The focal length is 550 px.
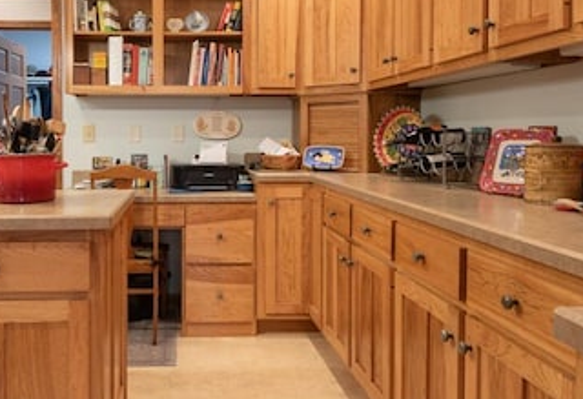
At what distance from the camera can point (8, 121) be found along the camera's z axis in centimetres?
168

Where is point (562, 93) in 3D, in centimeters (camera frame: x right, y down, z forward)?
(98, -40, 217)

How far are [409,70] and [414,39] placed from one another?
0.48ft

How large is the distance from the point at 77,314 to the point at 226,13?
2.39 m

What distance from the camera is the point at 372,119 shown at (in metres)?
3.27

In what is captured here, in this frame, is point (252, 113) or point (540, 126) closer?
point (540, 126)

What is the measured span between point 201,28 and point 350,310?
196 cm

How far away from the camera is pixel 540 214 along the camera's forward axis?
1.71 m

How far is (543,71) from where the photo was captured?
89.0 inches

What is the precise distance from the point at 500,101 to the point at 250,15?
5.00 ft

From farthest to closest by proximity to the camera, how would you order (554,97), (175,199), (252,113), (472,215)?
1. (252,113)
2. (175,199)
3. (554,97)
4. (472,215)

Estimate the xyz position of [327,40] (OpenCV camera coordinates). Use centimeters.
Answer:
(20, -96, 328)

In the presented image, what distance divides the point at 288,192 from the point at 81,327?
1.78m

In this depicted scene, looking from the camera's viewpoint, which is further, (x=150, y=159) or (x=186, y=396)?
(x=150, y=159)

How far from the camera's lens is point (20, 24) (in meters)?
4.15

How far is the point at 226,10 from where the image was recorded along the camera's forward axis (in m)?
3.35

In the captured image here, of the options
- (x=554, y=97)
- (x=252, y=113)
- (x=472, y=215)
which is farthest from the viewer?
(x=252, y=113)

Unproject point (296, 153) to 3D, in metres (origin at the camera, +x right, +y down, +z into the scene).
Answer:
(0.01, -0.29, 3.39)

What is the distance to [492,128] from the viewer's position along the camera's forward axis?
8.54 ft

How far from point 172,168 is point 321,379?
1463 millimetres

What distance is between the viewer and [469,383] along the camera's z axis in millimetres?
1559

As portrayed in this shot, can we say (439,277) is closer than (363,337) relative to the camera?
Yes

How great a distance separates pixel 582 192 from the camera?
193cm
